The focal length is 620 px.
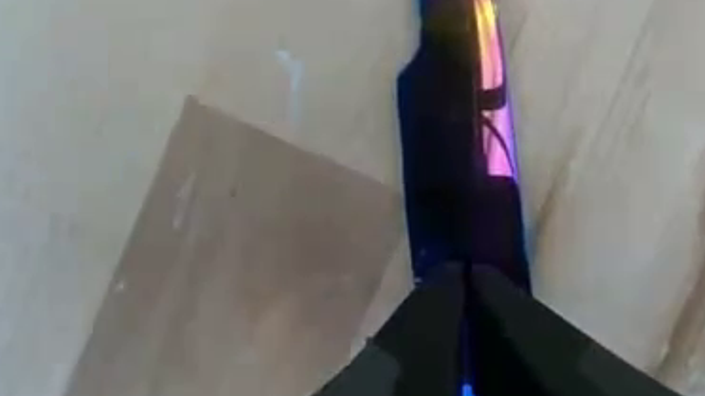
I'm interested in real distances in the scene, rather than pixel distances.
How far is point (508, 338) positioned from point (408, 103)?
0.04m

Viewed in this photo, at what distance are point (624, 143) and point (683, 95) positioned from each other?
0.044 ft

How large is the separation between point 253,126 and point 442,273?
0.132 ft

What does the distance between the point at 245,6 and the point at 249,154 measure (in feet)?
0.08

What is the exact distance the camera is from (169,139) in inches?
4.17

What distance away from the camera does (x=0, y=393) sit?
11.1 centimetres

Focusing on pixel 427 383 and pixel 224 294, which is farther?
pixel 224 294

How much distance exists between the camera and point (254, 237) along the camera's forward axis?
0.352 ft

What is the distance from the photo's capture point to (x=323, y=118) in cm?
10.5

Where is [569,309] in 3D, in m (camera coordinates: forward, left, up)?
(0.108, -0.039, -0.020)

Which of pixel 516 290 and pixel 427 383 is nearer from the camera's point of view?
pixel 427 383

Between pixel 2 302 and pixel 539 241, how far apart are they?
0.303 ft

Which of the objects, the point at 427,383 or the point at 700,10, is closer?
the point at 427,383

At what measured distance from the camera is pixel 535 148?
0.10 m

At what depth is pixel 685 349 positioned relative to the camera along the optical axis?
4.26 inches

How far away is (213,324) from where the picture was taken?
0.11 meters

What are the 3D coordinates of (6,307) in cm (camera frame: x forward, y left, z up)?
(10.9, 5.8, -1.9)

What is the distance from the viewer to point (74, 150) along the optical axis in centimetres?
10.6

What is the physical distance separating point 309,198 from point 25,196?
47 mm

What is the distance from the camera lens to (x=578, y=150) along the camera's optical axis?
10.5 centimetres

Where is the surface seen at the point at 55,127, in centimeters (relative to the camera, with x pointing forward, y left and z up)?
(10.6, 4.9, 1.2)
